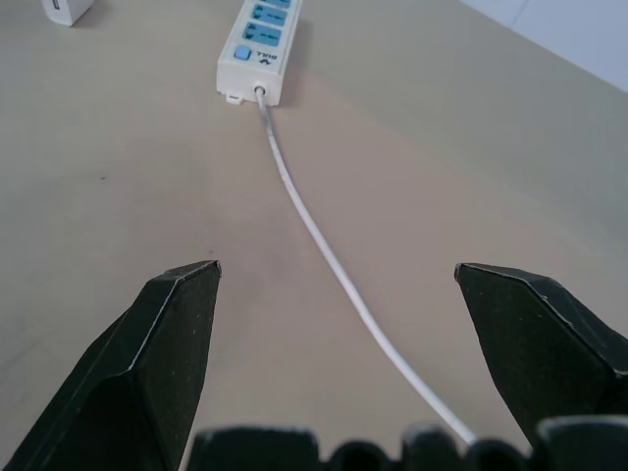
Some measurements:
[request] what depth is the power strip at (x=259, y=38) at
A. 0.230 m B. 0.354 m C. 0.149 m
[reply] B. 0.354 m
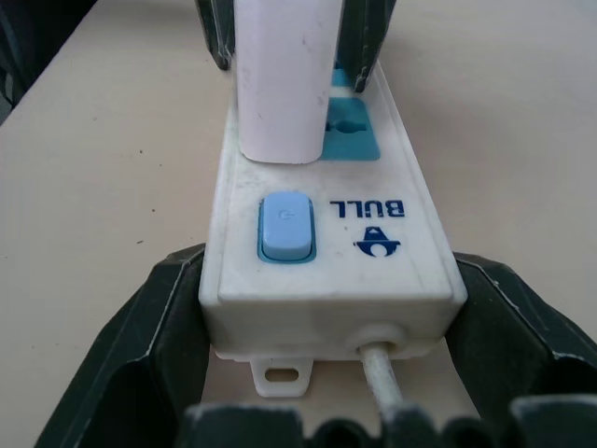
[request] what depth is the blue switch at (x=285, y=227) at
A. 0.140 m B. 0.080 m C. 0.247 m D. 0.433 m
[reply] B. 0.080 m
